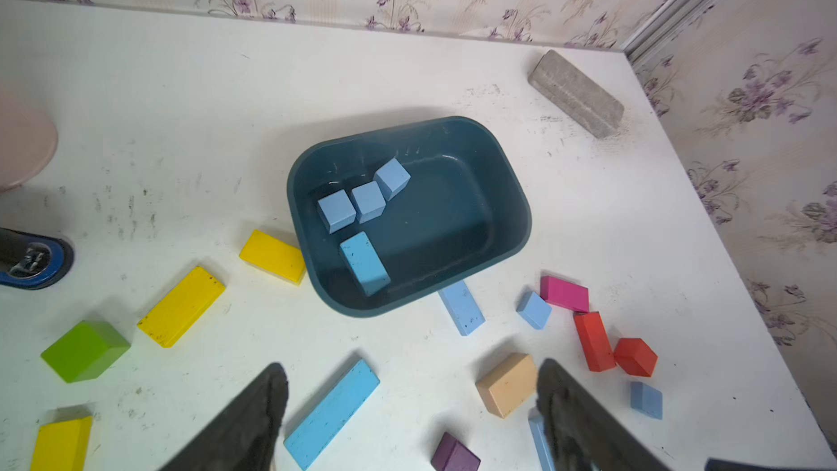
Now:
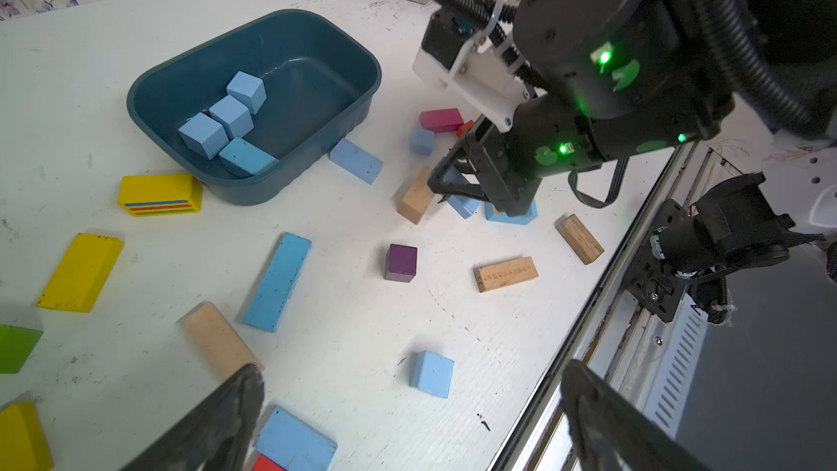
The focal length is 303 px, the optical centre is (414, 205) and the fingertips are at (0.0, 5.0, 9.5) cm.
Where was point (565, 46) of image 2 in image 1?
out of view
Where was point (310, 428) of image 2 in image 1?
out of view
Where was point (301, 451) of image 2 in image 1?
out of view
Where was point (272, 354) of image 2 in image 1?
out of view
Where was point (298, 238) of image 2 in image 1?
[369, 372]
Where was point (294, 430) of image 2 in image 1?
out of view
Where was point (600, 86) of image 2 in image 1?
out of view
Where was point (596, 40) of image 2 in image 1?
out of view
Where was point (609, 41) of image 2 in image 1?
out of view
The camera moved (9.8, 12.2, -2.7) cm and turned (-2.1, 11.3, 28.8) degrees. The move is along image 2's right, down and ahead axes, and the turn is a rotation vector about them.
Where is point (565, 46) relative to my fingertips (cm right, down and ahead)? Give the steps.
In image 1: out of view, so can't triangulate
Estimated depth ≈ 12.4 cm
Right of the camera ≈ 6.2 cm
Down from the camera ≈ -6.1 cm
From the fingertips = (right, down, depth) - fingertips = (6.2, -6.1, 12.4) - (0.0, 5.0, 9.5) = (6.2, -11.1, 2.9) cm
Between the fingers? no
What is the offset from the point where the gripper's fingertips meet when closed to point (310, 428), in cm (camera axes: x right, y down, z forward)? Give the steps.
In image 1: out of view, so can't triangulate
Estimated depth ≈ 25.1 cm
Right of the camera ≈ -8.6 cm
Down from the camera ≈ 17.4 cm
From the fingertips = (right, down, depth) - fingertips = (-8.6, 17.4, 25.1) - (0.0, 5.0, 9.5) = (-8.6, 12.4, 15.6) cm
Between the fingers? no
